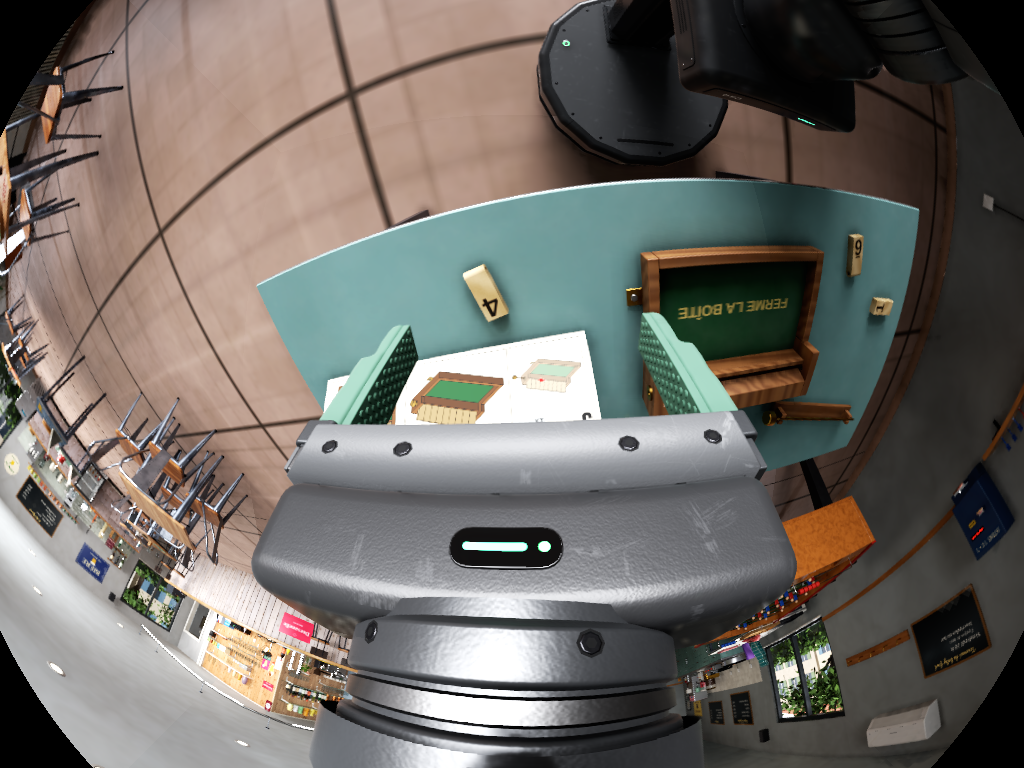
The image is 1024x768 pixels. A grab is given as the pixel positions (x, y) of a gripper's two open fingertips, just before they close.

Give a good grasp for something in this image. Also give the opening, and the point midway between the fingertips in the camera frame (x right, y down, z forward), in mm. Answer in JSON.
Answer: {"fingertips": [[470, 299], [505, 284]], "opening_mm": 51, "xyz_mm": [-32, -118, 428]}

